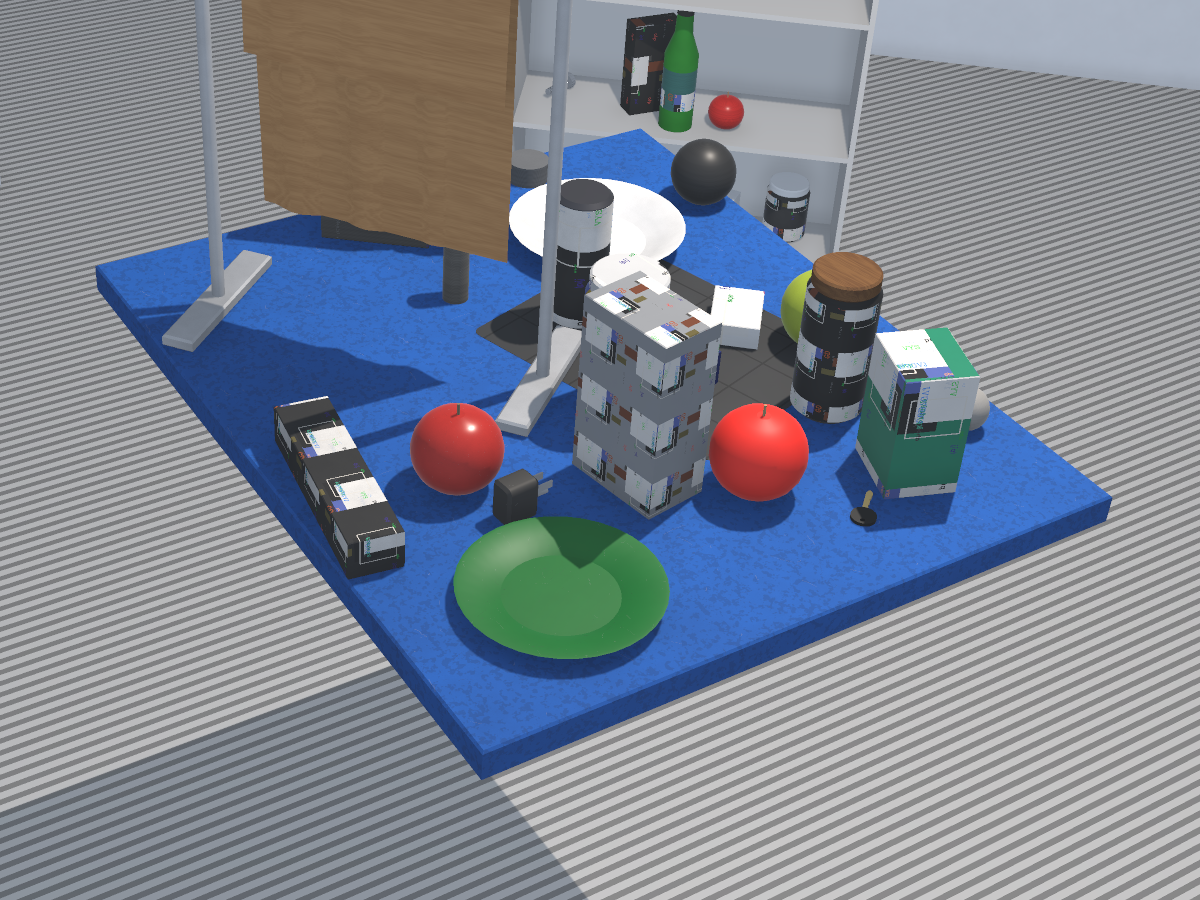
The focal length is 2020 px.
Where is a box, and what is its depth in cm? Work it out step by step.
Pixel: (645, 392)
Edge pixels: (629, 505), (656, 281)
Size in pixels = sqrt((656 - 629)^2 + (505 - 281)^2) = 226 px
Physical size ≈ 18.6 cm
Depth = focal length * physical size / size in pixels = 2020 * 18.6 / 226 = 166.2 cm
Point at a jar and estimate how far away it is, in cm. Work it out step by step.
Pixel: (837, 337)
Edge pixels: (823, 422), (851, 253)
Size in pixels = sqrt((851 - 823)^2 + (422 - 253)^2) = 171 px
Physical size ≈ 15.0 cm
Depth = focal length * physical size / size in pixels = 2020 * 15.0 / 171 = 177.2 cm
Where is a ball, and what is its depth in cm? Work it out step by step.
Pixel: (703, 172)
Edge pixels: (704, 139), (704, 204)
Size in pixels = 204 - 139 = 65 px
Physical size ≈ 6.5 cm
Depth = focal length * physical size / size in pixels = 2020 * 6.5 / 65 = 202.0 cm
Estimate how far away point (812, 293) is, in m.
1.706
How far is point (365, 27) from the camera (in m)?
1.626
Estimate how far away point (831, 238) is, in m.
3.759
